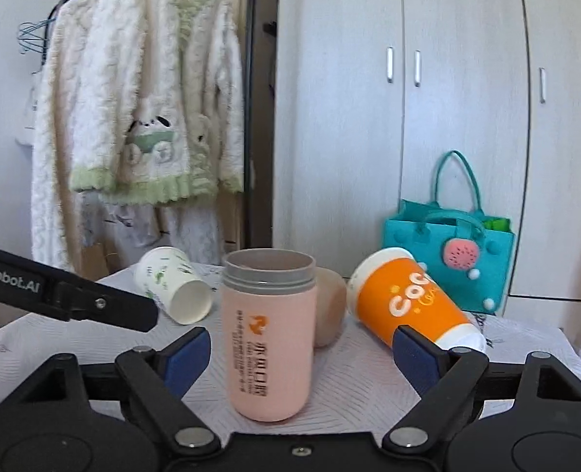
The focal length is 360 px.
**Is the white cup near (172, 284) less than 20cm out from the lens?**
no

**Estimate the distance from the camera to the point at (458, 71). Give it in cm. Round it.**
approx. 80cm

**I wonder if the plain brown cup near (330, 313) is further away from the camera than the table near (345, 393).**
yes

**How far back from the lens is the point at (88, 375)? Give it in cm. Round it.**
approx. 8cm

**I'm wondering how far the fluffy white jacket near (140, 116) is from the plain brown cup near (330, 313). Give it in cm. Round it.**
approx. 63cm

**Which one is closer up, the teal bag near (449, 250) or the point at (62, 152)?**
the teal bag near (449, 250)

**Which lies at a shorter distance from the camera: the orange cup near (413, 301) or the wardrobe near (442, 106)?**
the orange cup

**Which is the far one, the fluffy white jacket near (140, 116) or the point at (26, 346)?**
the fluffy white jacket near (140, 116)

